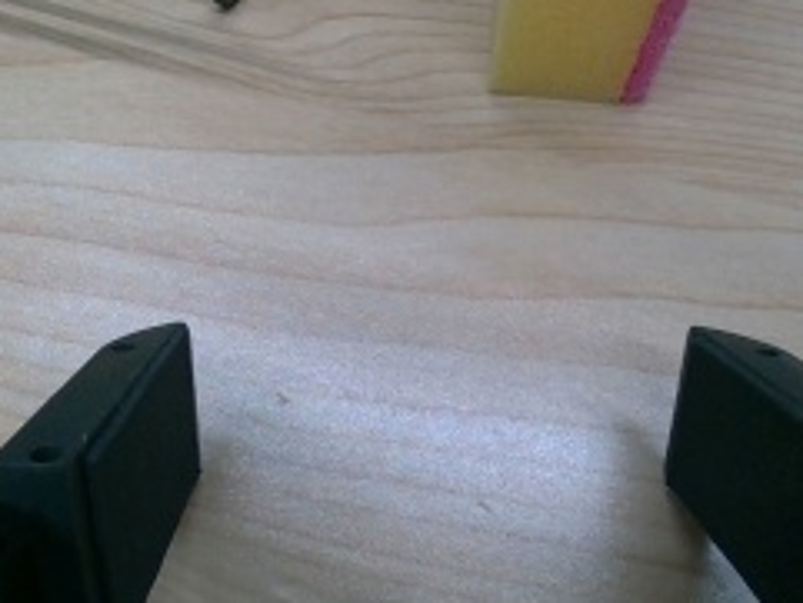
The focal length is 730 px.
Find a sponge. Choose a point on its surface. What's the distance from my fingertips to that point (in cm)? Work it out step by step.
Where the fingertips would meet: pixel (432, 391), depth ≈ 11.2 cm
Sponge: pixel (584, 14), depth ≈ 12.4 cm
Ahead = object depth - fingertip depth = 12.4 - 11.2 = 1.2 cm
Right of the fingertips ≈ 2.7 cm
Down from the fingertips ≈ -6.4 cm
Distance = √(ahead² + right² + down²) = √(1.2² + 2.7² + (-6.4)²) = 7.0 cm
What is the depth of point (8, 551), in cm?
6.3
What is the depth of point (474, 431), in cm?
11.0
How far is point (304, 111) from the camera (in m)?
0.140
